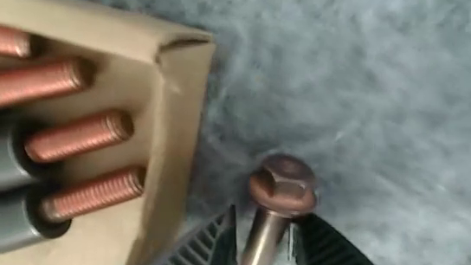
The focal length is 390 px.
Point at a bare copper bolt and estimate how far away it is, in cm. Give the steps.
Location: (108, 127)
Edges: (26, 151), (132, 121)
Apparent size = √((132 − 26)² + (151 − 121)²) = 110 px
Physical size ≈ 3.2 cm
Distance = focal length × physical size / apparent size = 390 × 3.2 / 110 = 11.3 cm
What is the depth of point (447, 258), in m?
0.133
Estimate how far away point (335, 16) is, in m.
0.107
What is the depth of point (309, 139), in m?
0.120
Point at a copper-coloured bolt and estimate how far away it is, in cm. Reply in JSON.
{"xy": [66, 75], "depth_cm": 10.8}
